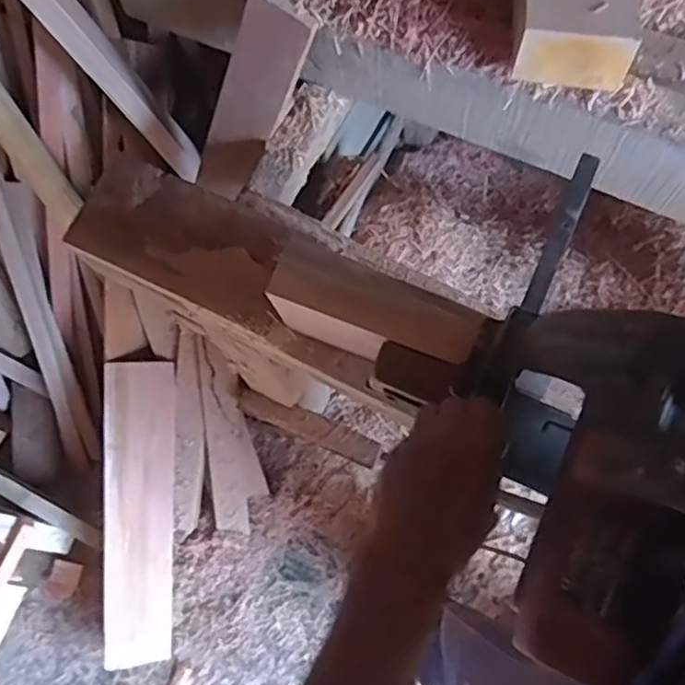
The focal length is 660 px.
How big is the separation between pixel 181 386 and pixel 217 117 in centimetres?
45.8

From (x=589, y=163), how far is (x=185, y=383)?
77.2cm

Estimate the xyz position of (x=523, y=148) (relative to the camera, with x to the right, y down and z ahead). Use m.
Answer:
(0.216, -0.230, 0.784)

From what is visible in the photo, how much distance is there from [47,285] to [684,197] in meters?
0.965

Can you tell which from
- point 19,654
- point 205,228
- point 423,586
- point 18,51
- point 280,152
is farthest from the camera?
point 19,654

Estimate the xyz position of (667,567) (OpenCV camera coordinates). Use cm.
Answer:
(19.0, 13.1, 37.2)

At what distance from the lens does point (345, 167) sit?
3.453 feet

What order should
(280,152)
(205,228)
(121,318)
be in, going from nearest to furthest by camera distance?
(205,228)
(280,152)
(121,318)

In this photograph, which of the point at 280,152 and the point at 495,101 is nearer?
the point at 495,101

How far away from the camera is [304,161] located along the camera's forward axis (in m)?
0.836

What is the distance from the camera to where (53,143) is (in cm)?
97.7

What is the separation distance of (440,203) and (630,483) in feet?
3.282

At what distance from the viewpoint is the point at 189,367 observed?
109.9cm

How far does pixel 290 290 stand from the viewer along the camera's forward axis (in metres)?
0.555

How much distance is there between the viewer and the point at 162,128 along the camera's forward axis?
0.951 meters

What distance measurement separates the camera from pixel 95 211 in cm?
69.4

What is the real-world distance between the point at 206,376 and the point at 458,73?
0.613m

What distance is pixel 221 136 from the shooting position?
867 mm

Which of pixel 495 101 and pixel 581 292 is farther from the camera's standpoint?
pixel 581 292

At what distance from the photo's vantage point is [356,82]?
811mm

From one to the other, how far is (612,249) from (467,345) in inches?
34.64

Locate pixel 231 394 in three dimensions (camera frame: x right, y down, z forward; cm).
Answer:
(-18.3, 8.7, 110.0)
